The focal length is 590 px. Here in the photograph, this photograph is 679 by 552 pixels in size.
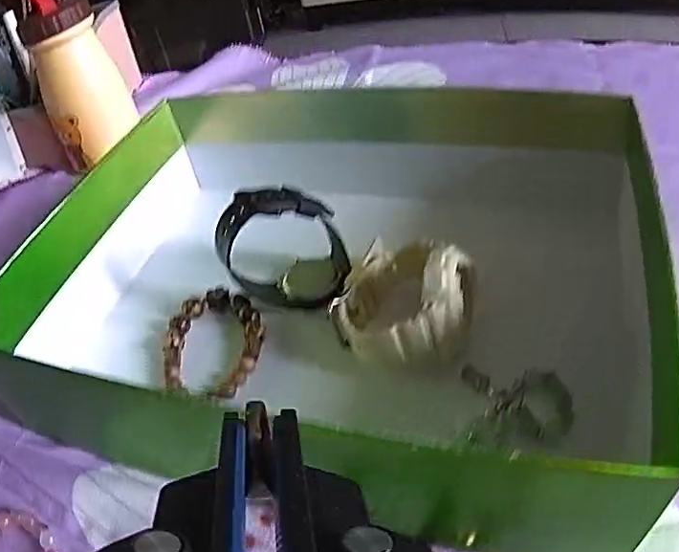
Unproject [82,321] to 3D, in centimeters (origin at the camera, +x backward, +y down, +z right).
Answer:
(-29.5, 2.5, -13.7)

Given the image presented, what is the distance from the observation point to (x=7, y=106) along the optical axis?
44.1 cm

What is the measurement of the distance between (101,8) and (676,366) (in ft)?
1.891

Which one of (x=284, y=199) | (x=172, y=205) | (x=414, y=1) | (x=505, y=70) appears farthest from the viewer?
(x=414, y=1)

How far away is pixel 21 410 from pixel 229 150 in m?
0.203

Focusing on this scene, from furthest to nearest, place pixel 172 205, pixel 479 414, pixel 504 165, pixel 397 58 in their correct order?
pixel 397 58 → pixel 172 205 → pixel 504 165 → pixel 479 414

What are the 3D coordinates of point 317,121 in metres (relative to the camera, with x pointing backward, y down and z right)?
(-0.328, -0.088, -0.011)

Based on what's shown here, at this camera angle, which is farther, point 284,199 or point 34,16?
point 34,16

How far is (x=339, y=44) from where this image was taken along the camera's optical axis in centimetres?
173.6

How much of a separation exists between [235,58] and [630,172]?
0.407m

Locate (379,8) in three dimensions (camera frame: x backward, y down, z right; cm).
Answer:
(-179.6, -87.5, 14.9)

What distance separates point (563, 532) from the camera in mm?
161

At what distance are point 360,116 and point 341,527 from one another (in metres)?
0.263

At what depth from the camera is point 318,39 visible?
1.798 metres

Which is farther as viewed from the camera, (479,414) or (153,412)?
(479,414)

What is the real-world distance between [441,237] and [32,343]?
22.0 centimetres

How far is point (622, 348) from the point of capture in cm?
24.0

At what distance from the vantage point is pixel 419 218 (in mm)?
330

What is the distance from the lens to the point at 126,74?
0.553 m

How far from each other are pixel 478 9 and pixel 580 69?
1.508 metres

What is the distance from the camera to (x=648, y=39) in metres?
1.481

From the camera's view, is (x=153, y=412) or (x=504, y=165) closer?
(x=153, y=412)

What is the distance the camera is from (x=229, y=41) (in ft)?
5.562
